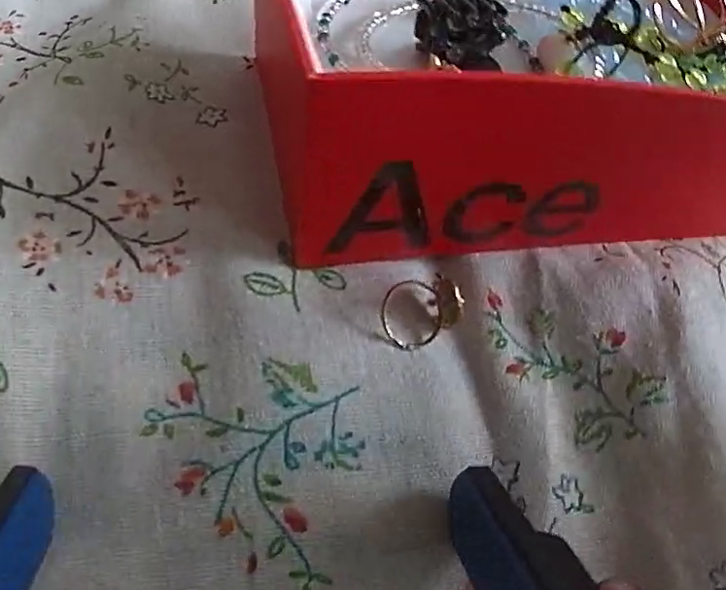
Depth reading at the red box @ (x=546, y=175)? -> around 13.4 cm
